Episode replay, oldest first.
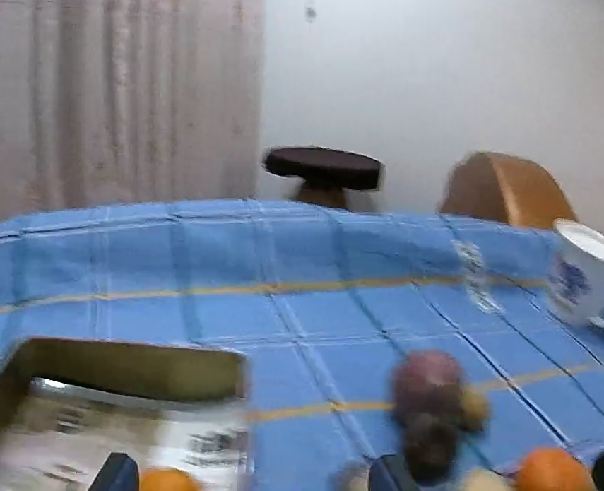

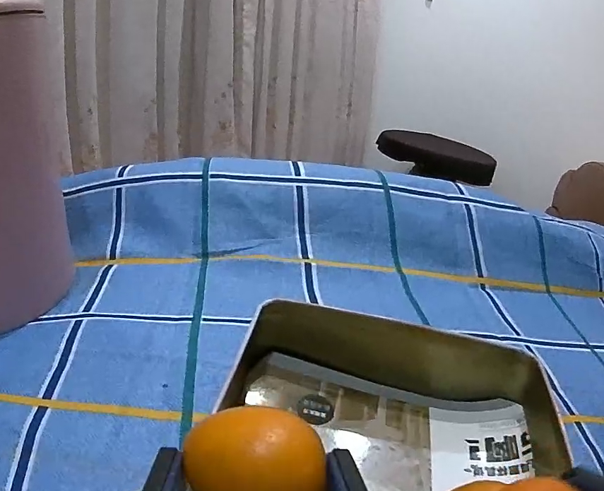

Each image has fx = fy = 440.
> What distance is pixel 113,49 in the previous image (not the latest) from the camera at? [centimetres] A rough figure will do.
129
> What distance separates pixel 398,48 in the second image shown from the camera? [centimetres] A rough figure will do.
239
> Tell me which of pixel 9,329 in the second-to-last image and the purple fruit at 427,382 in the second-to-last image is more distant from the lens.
pixel 9,329 in the second-to-last image
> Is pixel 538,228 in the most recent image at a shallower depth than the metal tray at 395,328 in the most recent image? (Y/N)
N
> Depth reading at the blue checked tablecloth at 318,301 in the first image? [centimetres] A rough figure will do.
39
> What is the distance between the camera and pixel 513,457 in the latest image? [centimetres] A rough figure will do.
18
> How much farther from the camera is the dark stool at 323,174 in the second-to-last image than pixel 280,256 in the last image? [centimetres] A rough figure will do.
180
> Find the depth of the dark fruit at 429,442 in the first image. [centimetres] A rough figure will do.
21
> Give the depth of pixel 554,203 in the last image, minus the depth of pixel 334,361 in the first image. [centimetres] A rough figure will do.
169
